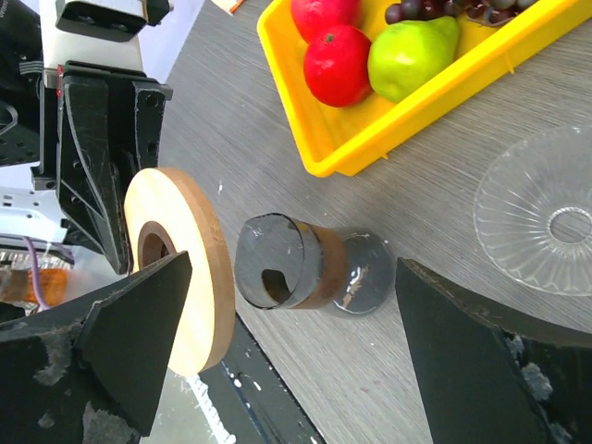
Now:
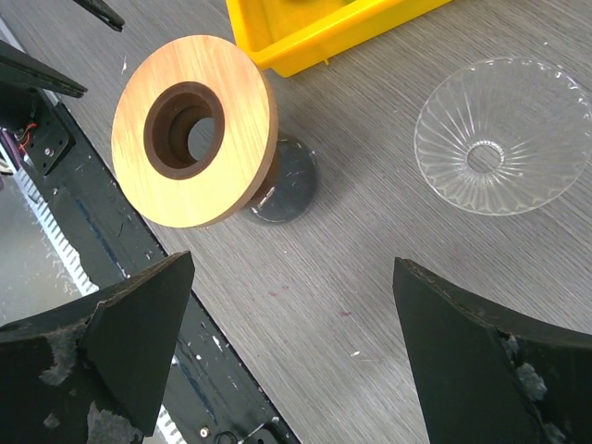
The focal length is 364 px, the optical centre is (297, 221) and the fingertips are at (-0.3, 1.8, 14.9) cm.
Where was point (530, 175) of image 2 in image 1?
out of view
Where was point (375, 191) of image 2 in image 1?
[454, 273]
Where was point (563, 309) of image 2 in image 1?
out of view
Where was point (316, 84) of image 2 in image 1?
[380, 177]
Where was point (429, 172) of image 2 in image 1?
[498, 254]
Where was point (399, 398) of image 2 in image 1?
out of view
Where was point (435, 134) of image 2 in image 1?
[499, 212]
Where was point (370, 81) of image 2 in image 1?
[431, 166]
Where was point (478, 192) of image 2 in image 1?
[565, 268]
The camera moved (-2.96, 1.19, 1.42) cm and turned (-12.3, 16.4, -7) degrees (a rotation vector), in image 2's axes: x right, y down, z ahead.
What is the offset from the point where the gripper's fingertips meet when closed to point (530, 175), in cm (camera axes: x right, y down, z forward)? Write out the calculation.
Match in image 1: out of view, so can't triangulate
Depth ≈ 23.7 cm
Right of the camera ≈ 15.4 cm
Down from the camera ≈ -3.1 cm
Offset = (right, down, depth) − fingertips = (15.4, -3.1, 23.7) − (-0.3, 1.8, 14.9) = (15.7, -4.9, 8.8) cm
Would the fingertips close on that exact spot? no
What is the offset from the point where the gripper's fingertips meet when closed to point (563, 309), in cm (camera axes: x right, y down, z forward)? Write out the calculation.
Match in image 1: out of view, so can't triangulate
Depth ≈ 26.2 cm
Right of the camera ≈ 19.5 cm
Down from the camera ≈ 6.4 cm
Offset = (right, down, depth) − fingertips = (19.5, 6.4, 26.2) − (-0.3, 1.8, 14.9) = (19.8, 4.6, 11.3) cm
Would the fingertips close on that exact spot? no
